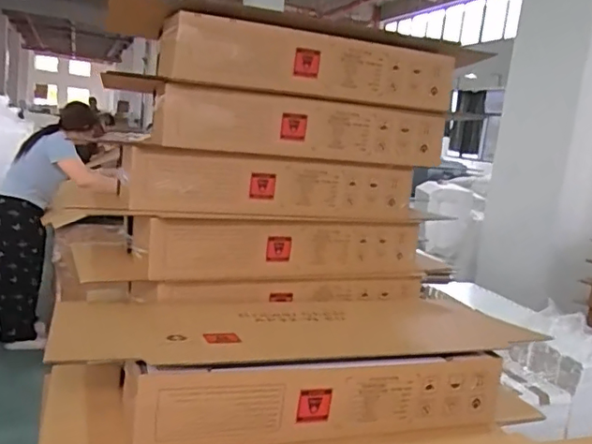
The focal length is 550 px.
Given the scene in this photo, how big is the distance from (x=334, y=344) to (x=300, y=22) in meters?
0.945

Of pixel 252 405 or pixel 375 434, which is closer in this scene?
pixel 252 405

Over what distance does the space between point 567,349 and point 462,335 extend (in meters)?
0.961

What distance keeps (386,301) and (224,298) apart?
0.590 meters

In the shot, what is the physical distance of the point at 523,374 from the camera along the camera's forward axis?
2370mm

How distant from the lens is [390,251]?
6.292ft

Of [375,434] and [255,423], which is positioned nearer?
[255,423]

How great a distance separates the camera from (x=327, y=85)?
1775mm

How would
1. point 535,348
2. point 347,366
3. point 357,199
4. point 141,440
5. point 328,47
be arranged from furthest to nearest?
1. point 535,348
2. point 357,199
3. point 328,47
4. point 347,366
5. point 141,440

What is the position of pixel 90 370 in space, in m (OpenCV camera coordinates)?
(-0.571, 0.412, 1.520)

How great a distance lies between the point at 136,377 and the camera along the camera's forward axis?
112.0cm

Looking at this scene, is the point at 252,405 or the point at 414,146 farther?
the point at 414,146

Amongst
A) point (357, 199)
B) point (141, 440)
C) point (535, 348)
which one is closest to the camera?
point (141, 440)

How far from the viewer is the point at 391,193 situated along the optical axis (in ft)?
6.288

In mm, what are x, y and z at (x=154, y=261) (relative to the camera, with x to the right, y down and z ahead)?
(-418, 117, 1613)

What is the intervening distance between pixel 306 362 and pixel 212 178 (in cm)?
70.7

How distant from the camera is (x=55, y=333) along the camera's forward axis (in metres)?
1.589

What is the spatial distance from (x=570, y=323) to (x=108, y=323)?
2.145 m

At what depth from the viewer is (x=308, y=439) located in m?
1.265

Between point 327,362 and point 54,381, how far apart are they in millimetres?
784

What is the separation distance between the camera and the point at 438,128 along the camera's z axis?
1870mm

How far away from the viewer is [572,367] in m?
2.333

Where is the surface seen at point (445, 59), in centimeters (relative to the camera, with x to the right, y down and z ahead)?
(50.9, -55.4, 186.2)
